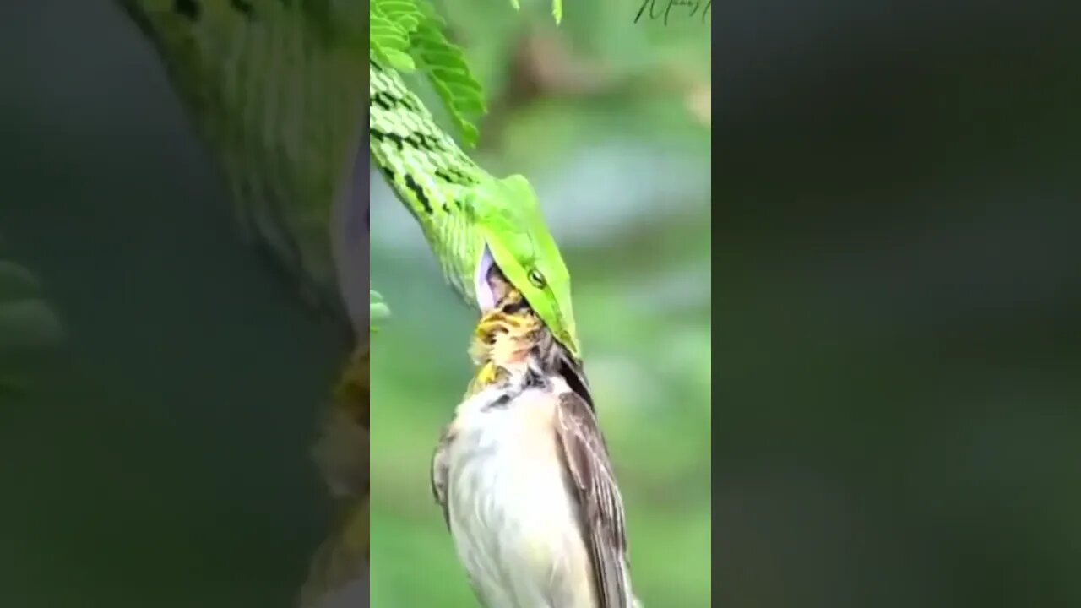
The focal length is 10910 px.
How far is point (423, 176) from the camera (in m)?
2.776
